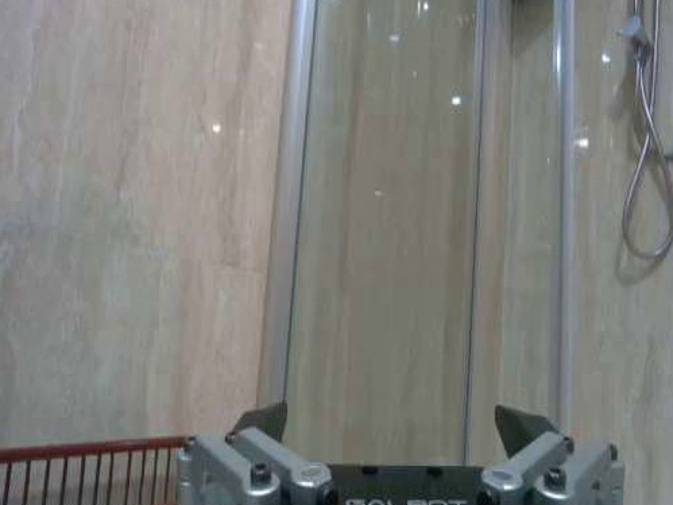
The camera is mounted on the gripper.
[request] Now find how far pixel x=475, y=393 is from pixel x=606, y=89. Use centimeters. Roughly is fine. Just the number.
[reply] 108
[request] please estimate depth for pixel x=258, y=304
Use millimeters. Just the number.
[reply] 787
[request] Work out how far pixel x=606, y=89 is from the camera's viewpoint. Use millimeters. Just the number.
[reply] 1243
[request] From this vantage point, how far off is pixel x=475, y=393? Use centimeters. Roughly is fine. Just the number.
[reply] 51
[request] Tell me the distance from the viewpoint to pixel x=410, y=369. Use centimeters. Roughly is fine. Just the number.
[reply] 58
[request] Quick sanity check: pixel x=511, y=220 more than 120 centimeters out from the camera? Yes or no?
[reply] no
